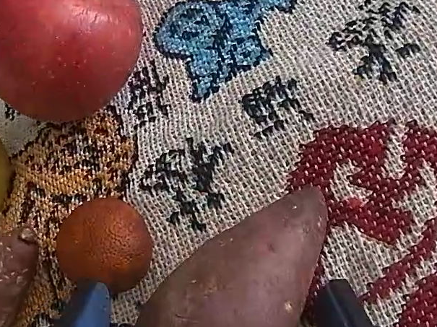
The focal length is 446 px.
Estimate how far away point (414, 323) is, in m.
0.110
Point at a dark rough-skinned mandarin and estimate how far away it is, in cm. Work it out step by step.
Position in the image: (104, 247)
Opposite edges: (58, 231), (153, 254)
Size in the image = sqrt((153 - 58)^2 + (254 - 231)^2) = 98 px
Actual size: about 3.2 cm
Depth = focal length * actual size / size in the image = 446 * 3.2 / 98 = 14.6 cm
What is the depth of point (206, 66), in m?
0.171
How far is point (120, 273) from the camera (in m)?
0.134
